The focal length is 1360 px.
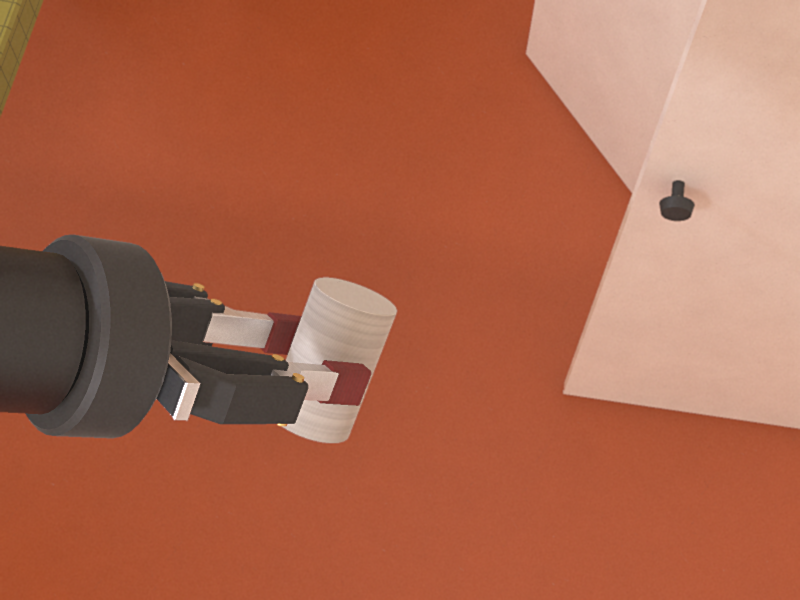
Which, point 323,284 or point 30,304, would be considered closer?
point 30,304

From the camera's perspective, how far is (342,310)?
0.53 meters

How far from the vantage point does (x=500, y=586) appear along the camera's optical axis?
1.46 m

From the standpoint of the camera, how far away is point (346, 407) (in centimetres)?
54.3

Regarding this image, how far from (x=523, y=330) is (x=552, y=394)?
84mm

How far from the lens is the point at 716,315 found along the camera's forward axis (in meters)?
1.29

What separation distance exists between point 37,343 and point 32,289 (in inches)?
0.70

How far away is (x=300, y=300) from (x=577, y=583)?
17.79 inches

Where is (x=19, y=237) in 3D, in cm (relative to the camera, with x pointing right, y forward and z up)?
(-45.4, 161.7, 7.5)

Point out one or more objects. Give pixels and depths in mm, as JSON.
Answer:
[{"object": "cylinder", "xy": [340, 337], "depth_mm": 531}]

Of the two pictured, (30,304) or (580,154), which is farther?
(580,154)

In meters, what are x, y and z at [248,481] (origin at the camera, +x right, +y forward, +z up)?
(-0.168, 1.501, -0.201)

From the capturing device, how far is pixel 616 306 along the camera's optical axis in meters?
1.30

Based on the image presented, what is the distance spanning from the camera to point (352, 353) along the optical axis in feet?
1.75

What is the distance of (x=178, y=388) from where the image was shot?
1.501 ft

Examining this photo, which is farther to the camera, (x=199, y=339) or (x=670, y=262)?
(x=670, y=262)

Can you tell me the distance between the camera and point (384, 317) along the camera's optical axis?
1.752ft

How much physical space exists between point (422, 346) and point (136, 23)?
574mm
